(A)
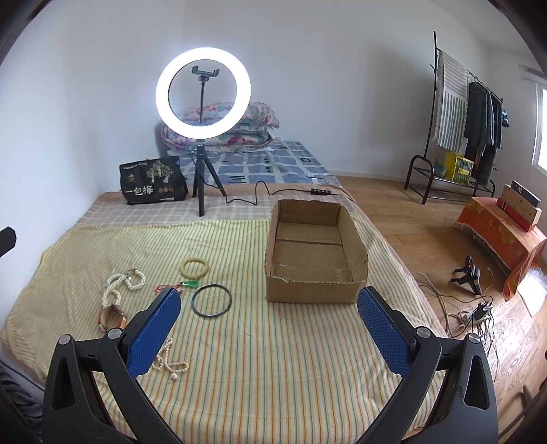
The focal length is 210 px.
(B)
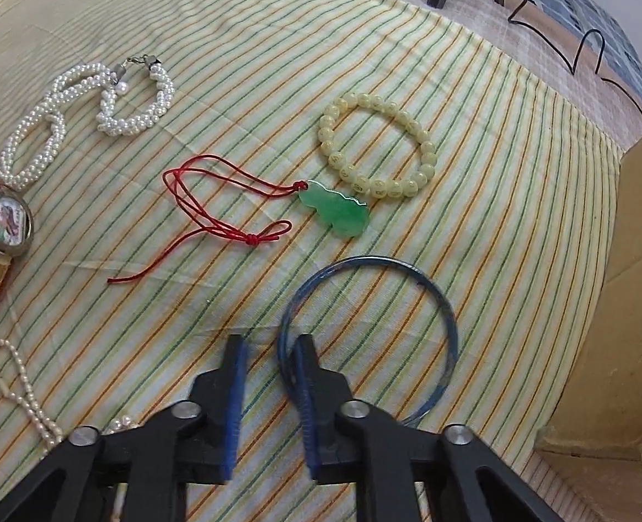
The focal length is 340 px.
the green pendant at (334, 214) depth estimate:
138 mm
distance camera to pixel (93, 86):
143 mm
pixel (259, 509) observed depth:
97 mm
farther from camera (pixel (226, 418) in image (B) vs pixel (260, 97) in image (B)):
pixel (260, 97) in image (B)
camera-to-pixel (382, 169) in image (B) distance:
150 mm
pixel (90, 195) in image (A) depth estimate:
590 mm
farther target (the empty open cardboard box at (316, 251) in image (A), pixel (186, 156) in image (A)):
pixel (186, 156) in image (A)
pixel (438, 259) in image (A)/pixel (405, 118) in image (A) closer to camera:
pixel (438, 259) in image (A)
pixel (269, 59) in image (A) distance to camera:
1301 mm
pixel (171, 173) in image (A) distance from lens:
605 mm
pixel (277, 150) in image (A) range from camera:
1365 mm
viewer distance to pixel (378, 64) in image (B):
178 mm
